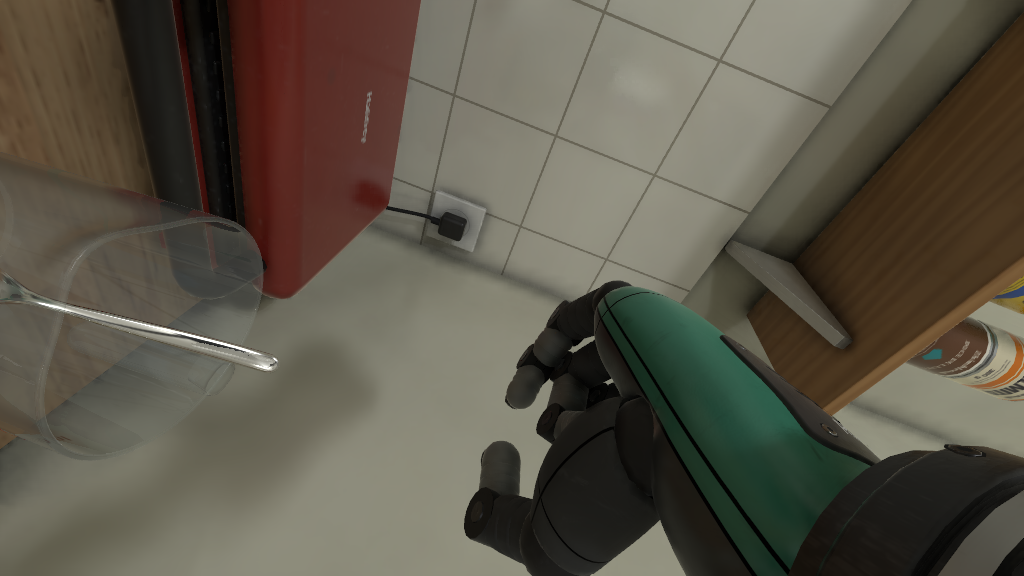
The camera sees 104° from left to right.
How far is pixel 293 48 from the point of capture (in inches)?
9.52

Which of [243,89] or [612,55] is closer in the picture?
[243,89]

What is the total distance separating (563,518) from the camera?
0.10m

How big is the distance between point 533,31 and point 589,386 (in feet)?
1.58

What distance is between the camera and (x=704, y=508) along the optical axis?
0.07 metres

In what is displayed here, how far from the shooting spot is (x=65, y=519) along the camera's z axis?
29.1 cm

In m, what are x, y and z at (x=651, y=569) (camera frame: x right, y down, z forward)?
(0.138, 0.279, 0.399)

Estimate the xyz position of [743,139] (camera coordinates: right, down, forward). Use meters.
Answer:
(0.302, -0.194, 0.525)

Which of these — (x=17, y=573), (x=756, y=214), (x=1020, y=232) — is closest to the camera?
(x=17, y=573)

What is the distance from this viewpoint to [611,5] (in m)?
0.47

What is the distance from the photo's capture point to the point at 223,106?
0.941ft

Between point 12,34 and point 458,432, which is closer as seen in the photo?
point 12,34

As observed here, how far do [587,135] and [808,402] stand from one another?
0.52m

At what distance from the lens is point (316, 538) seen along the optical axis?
331 millimetres

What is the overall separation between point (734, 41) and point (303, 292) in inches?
24.08

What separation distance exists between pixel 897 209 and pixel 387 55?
0.58 metres

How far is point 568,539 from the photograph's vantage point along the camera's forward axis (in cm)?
9.9

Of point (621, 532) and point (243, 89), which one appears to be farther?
point (243, 89)

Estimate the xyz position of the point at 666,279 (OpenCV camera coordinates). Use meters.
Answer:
(0.253, -0.014, 0.658)

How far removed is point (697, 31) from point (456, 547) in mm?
604

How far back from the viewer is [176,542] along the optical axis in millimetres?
301

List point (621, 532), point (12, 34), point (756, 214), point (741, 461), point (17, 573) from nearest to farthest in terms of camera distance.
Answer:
point (741, 461) → point (621, 532) → point (12, 34) → point (17, 573) → point (756, 214)

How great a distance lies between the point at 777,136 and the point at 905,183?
147mm
